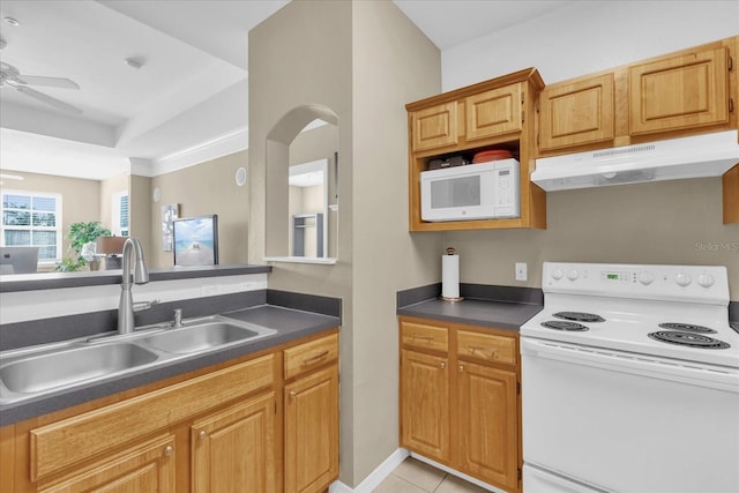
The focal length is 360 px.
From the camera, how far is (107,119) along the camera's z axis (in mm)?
4926

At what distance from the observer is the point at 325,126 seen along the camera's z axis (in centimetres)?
352

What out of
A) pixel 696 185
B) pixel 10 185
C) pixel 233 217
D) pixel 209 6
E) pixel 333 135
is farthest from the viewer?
pixel 10 185

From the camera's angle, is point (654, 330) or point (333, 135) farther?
point (333, 135)

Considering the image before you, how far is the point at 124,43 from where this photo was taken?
293cm

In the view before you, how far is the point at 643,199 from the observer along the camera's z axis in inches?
74.9

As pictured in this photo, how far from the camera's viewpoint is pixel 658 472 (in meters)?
1.38

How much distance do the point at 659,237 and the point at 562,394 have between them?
3.32ft

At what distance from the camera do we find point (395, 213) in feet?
7.04

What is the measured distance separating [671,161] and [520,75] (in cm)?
80

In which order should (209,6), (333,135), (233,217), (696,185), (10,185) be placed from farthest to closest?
1. (10,185)
2. (233,217)
3. (333,135)
4. (209,6)
5. (696,185)

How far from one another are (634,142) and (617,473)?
1.49 m

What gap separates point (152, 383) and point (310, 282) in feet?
3.17

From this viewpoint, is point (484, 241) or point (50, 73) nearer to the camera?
point (484, 241)

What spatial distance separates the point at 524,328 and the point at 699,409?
2.09 feet

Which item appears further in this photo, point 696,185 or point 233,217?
point 233,217

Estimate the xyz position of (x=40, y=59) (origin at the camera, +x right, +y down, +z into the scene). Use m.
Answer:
(-2.97, -1.69, 3.21)

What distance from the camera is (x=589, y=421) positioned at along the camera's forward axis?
151 cm

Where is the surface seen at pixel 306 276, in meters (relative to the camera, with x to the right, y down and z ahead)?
(-0.36, 0.17, 2.03)

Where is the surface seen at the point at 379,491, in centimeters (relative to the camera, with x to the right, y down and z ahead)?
(5, 131, 191)

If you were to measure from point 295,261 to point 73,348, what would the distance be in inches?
41.3

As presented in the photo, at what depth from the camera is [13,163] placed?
6.15m

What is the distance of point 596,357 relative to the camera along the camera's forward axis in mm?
1456
